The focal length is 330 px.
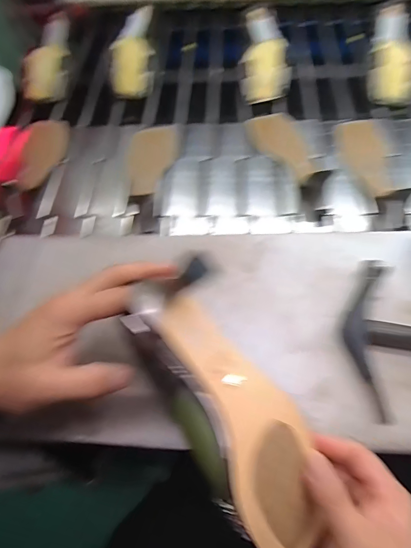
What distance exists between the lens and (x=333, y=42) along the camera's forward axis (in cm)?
74.6

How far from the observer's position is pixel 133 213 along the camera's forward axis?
529 millimetres

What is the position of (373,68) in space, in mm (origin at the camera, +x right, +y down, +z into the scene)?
(318, -389, 622)

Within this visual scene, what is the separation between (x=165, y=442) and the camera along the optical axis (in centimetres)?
33.3

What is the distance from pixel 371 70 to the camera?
622 mm

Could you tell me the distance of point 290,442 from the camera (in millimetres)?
255

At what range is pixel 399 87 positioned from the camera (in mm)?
611

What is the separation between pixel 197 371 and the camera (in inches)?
9.68

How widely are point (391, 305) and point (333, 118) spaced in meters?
0.42

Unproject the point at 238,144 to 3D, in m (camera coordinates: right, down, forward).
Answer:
(0.060, -0.235, 0.595)

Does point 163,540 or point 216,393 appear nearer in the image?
point 216,393

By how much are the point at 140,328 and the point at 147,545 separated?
32.8cm

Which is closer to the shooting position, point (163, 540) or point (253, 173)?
point (163, 540)

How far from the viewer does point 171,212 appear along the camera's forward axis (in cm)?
53.6

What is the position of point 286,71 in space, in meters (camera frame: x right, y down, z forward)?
(0.155, -0.389, 0.630)

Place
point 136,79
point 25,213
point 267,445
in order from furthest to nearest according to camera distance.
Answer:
point 136,79, point 25,213, point 267,445

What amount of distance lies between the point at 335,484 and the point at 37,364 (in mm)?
236

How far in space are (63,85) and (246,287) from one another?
0.60 m

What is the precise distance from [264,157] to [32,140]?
44.7 cm

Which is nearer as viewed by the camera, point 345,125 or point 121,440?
point 121,440

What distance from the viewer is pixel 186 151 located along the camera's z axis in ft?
1.95

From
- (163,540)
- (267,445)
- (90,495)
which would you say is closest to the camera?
(267,445)

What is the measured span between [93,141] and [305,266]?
1.544 ft
